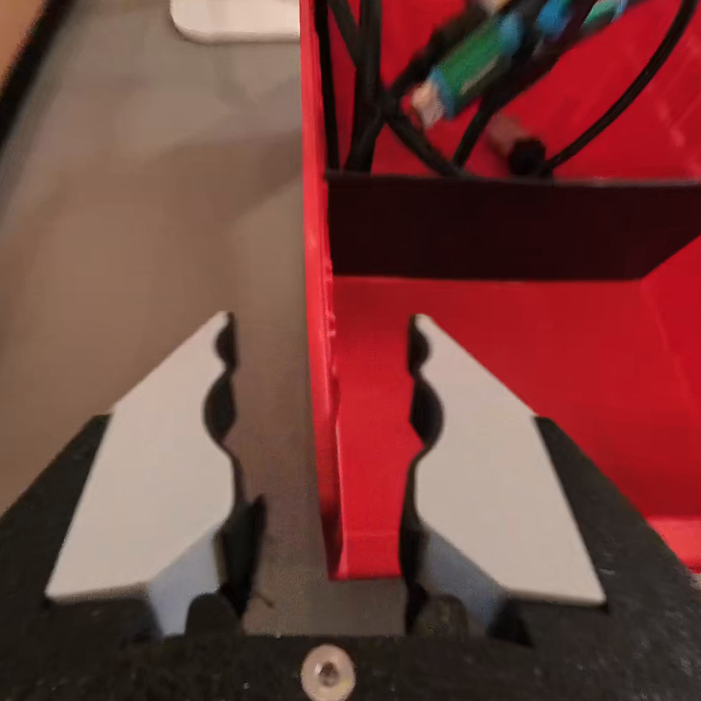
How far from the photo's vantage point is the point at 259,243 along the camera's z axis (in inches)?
10.52

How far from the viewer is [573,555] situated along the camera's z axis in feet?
0.223

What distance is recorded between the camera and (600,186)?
0.666 ft

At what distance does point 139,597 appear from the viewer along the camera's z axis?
0.193ft

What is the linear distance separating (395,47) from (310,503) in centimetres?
26.5

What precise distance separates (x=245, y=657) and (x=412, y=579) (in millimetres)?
40

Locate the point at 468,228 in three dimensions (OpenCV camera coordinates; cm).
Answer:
(5.6, -5.8, 22.2)

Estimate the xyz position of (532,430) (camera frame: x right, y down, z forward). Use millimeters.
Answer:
(35, 16, 90)

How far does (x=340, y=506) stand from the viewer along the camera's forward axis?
0.394ft

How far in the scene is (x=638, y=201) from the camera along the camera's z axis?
0.213 meters

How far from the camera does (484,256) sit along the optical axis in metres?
0.245

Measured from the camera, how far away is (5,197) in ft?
0.867

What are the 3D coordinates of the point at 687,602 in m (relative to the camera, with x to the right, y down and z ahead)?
(0.045, 0.034, 0.063)

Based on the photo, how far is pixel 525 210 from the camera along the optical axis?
0.214 meters

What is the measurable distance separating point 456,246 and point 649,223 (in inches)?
3.55

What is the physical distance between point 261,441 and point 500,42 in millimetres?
187
